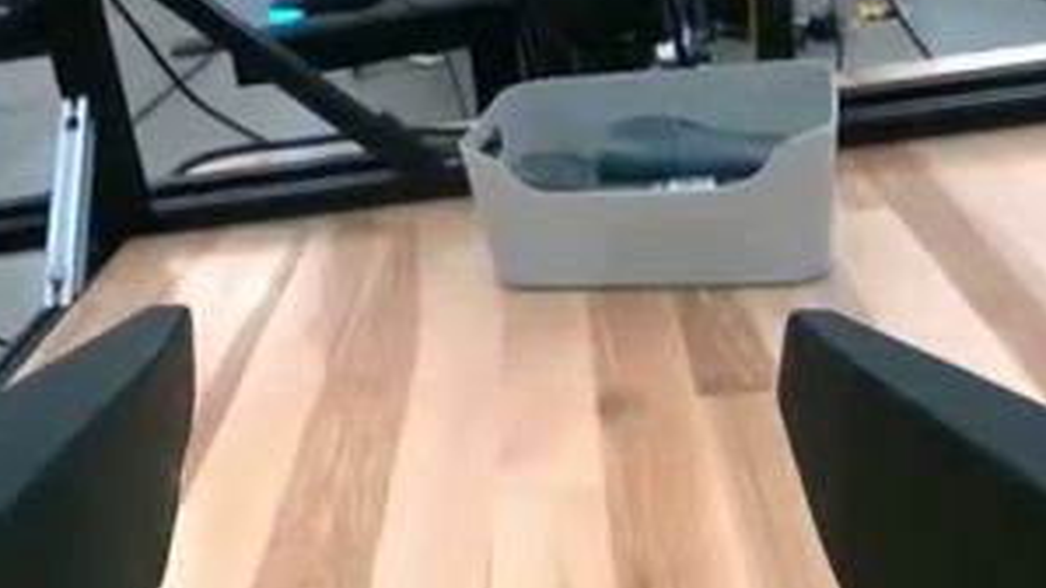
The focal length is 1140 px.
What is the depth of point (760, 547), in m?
0.394
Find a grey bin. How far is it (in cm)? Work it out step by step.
Pixel: (697, 229)
Opposite edges: (470, 175), (834, 175)
Span in pixels = 834 - 470 = 364 px
True span ≈ 18.3 cm
Distance = focal length * true span / span in pixels = 1140 * 18.3 / 364 = 57.3 cm
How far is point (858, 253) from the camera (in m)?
0.596
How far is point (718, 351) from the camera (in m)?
0.526
